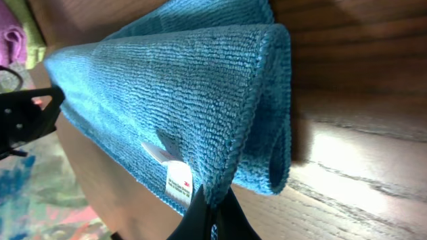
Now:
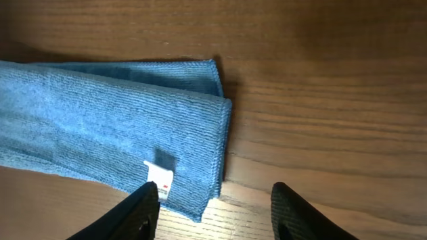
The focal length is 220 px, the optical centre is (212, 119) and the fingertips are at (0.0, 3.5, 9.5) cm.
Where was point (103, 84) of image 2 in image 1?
[129, 43]
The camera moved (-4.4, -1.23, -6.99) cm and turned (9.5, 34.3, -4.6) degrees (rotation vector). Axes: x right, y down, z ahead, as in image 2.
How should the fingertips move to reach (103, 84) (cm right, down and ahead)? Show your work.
In image 1: (129, 43)
Lens distortion: small
Corrected for the turn = (129, 43) rotated by (-9.5, -34.3, 4.6) degrees = (-75, 35)
Shift in x = -75 - 103 = -178 px
Pixels from centre = -75 - 212 = -287 px
Depth = (focal length × move right - pixels from centre × move ahead) / shift = (220 × (-4.4) - (-287) × (-6.99)) / (-178) = (-968 - 2006.13) / (-178) = -2974.13 / (-178) = 16.7 cm
Right of the camera = (x - centre x) × depth / focal length = (103 - 212) × 16.7 / 220 = -8.3 cm
Down from the camera = (y - centre y) × depth / focal length = (84 - 119) × 16.7 / 220 = -2.7 cm
Offset = (right, down, depth) - fingertips = (-8.3, -2.7, 16.7) - (0.0, 3.5, 9.5) = (-8.3, -6.2, 7.2) cm
Between the fingers? no
